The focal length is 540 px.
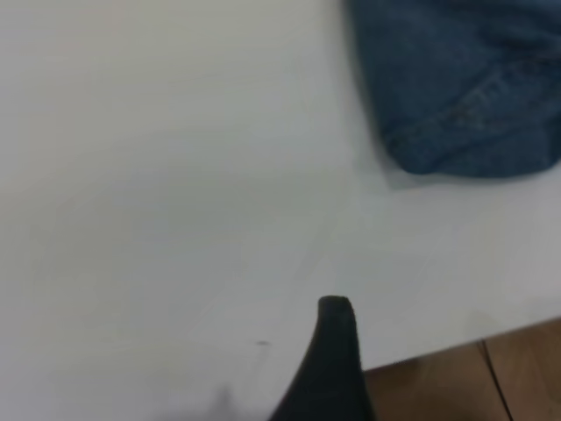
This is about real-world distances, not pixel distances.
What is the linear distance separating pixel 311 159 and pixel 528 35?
0.209 m

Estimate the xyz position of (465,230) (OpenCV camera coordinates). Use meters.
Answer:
(0.152, 0.011, 0.459)

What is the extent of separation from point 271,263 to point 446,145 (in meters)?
0.173

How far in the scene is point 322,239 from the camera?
0.441m

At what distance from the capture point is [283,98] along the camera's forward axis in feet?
1.546

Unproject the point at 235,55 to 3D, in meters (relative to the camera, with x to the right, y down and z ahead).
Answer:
(-0.045, -0.143, 0.477)

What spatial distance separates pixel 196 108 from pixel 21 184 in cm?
15.0

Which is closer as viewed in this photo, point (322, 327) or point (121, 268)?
point (322, 327)

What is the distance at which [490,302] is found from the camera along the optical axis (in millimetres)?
445

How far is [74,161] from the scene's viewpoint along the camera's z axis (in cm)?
42.8

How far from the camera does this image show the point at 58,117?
43.6 cm

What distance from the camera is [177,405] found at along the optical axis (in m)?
0.392

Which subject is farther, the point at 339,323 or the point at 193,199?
the point at 193,199

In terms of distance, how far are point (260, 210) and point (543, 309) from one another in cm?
24.7

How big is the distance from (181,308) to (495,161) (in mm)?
285

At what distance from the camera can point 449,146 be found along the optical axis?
443 millimetres

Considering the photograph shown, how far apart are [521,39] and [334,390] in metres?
0.453

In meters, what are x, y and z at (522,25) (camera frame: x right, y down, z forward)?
(0.198, -0.161, 0.456)

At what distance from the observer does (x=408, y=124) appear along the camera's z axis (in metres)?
0.443

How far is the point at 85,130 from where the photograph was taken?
436 millimetres

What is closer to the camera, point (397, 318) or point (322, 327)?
point (322, 327)
